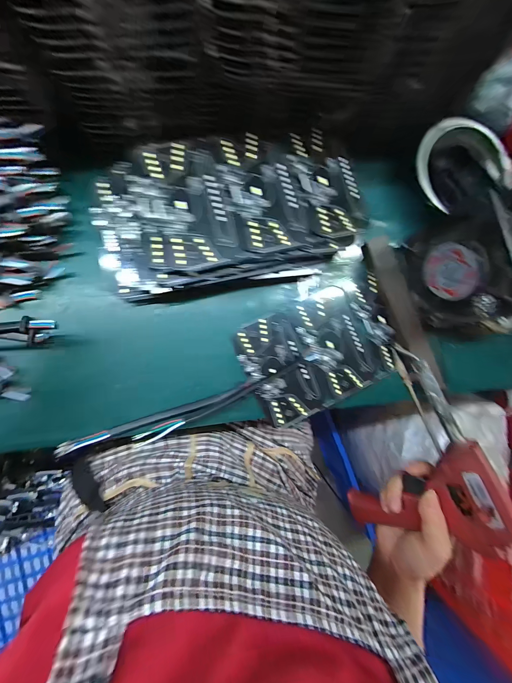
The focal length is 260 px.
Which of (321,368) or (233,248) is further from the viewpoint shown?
(321,368)

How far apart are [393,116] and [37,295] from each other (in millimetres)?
450

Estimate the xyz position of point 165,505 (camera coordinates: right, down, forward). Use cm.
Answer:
(-7.5, 13.6, 21.5)

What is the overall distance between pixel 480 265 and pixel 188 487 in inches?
14.10

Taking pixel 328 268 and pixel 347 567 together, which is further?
pixel 328 268

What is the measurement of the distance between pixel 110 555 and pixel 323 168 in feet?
1.303

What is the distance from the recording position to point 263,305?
31.3cm

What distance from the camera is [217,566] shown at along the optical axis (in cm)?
18.2

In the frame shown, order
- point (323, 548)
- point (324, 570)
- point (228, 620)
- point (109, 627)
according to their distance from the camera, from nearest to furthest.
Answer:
point (109, 627), point (228, 620), point (324, 570), point (323, 548)

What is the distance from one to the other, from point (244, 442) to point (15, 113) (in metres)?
0.429

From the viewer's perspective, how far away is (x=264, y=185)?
0.277 metres

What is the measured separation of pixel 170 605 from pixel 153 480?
0.178 m

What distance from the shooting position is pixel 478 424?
67.7 centimetres

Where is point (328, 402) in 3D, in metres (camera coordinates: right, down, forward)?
(0.089, 0.075, 0.319)

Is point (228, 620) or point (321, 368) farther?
point (321, 368)

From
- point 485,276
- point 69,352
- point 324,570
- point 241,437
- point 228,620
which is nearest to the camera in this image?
point 228,620

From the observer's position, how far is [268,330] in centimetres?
31.5

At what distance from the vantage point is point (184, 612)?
0.155m

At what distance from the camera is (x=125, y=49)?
8.49 inches

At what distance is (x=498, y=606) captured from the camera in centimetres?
88.4

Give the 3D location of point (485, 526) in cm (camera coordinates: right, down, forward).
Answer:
(19.8, 16.0, 22.4)

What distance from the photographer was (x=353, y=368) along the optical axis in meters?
0.327

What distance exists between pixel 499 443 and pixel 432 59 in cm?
84.4
